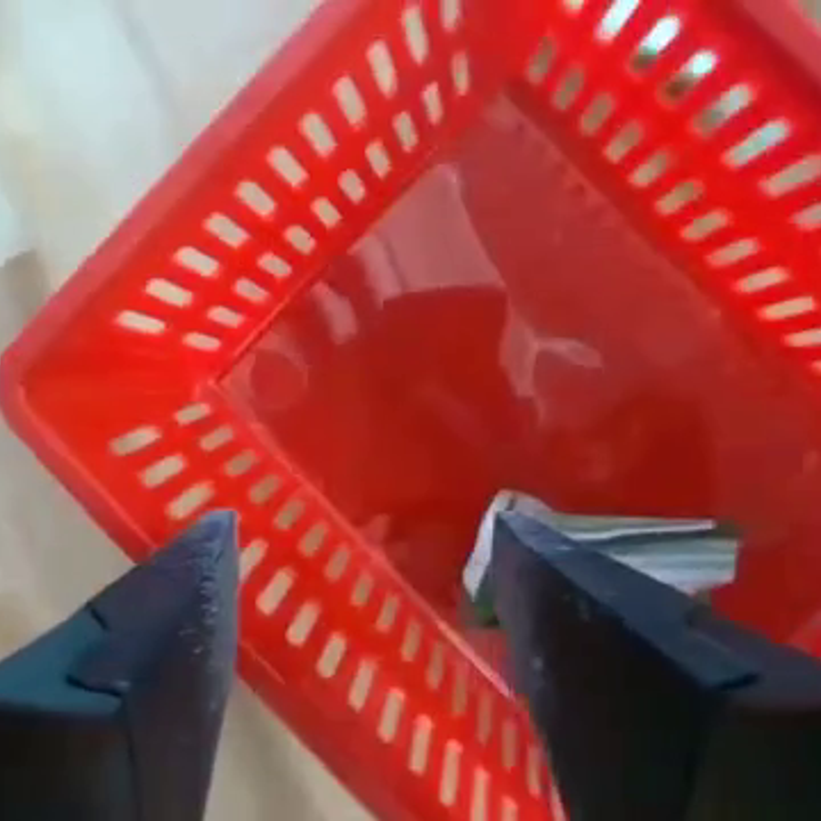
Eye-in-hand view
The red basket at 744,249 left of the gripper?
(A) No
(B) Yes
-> A
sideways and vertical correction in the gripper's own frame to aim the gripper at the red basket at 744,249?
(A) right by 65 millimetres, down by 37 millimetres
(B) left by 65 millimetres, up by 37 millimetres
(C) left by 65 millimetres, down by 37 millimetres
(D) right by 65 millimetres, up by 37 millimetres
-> D
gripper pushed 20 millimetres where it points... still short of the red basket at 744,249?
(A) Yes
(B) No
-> A
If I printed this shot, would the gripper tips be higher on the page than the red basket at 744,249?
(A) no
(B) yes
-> A
